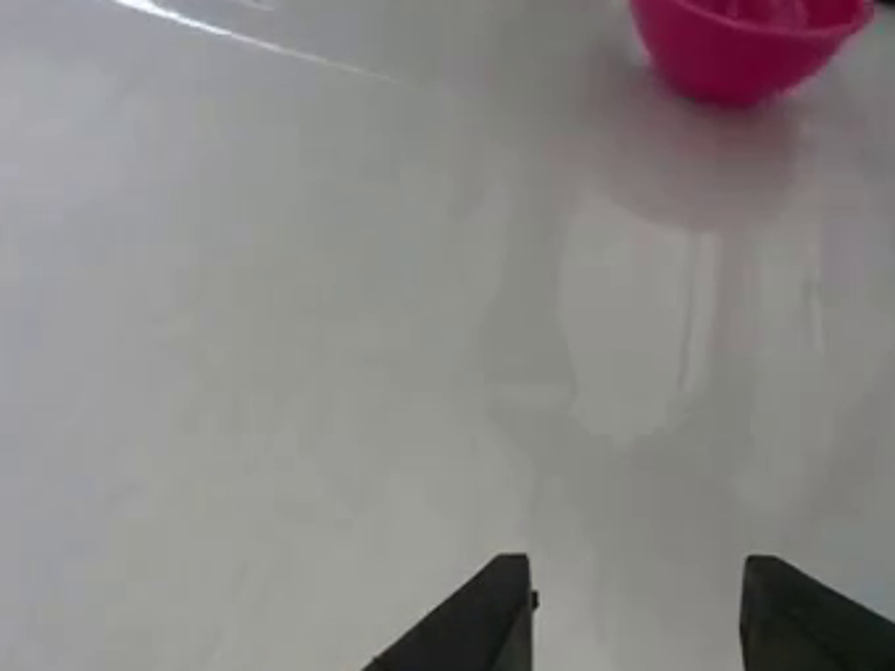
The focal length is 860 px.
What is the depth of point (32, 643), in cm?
19.9
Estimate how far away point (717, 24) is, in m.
0.358
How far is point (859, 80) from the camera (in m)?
0.440
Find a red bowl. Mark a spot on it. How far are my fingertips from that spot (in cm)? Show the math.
Where the fingertips would meet: pixel (654, 602), depth: about 11.0 cm
Red bowl: pixel (730, 61), depth: about 37.1 cm
Forward = object depth - fingertip depth = 37.1 - 11.0 = 26.1 cm
Right of the fingertips: about 5.8 cm
Down from the fingertips: about -19.0 cm
Straight-line distance = sqrt(forward^2 + right^2 + down^2) = sqrt(26.1^2 + 5.8^2 + (-19.0)^2) = 32.8 cm
